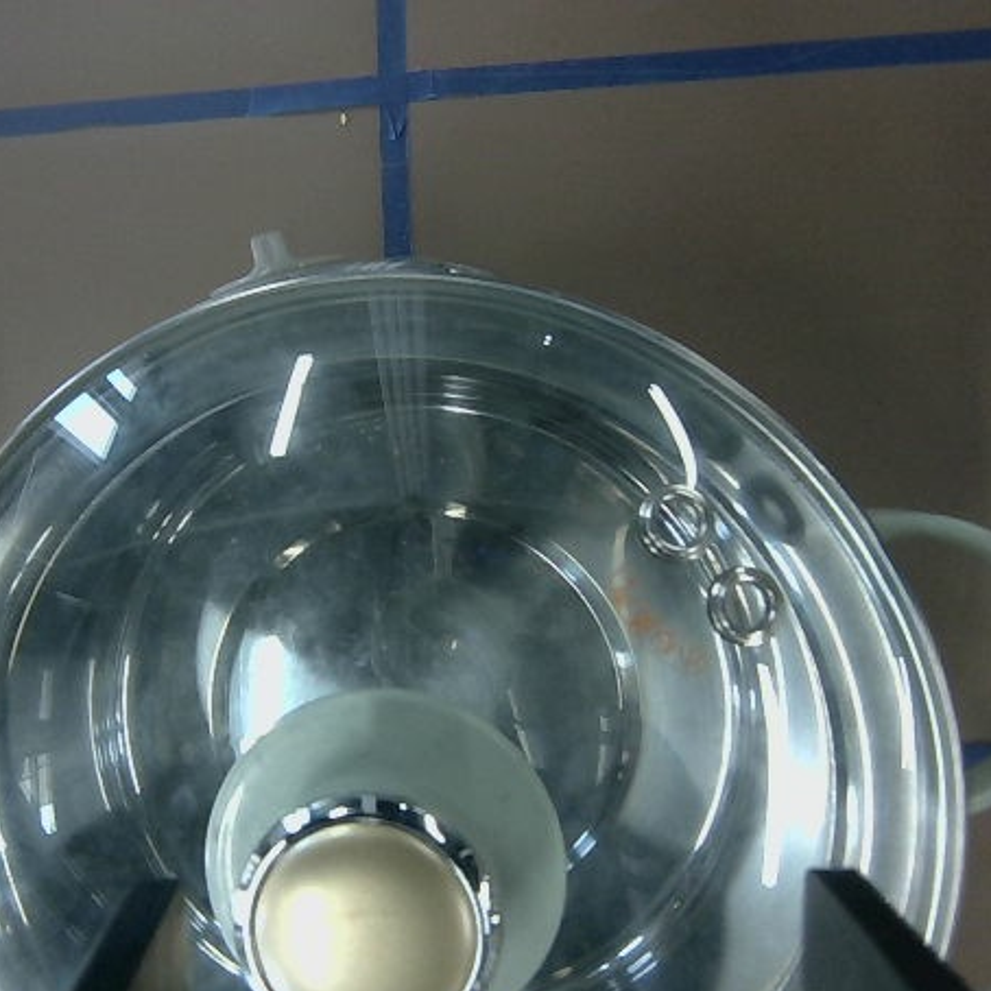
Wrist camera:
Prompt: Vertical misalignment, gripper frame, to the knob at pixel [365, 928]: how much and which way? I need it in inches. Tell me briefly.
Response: Just 0.3 inches down.

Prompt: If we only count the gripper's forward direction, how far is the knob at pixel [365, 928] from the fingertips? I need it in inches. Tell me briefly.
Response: 0.2 inches from the fingertips.

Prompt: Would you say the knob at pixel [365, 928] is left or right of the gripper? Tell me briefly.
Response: My answer: left.

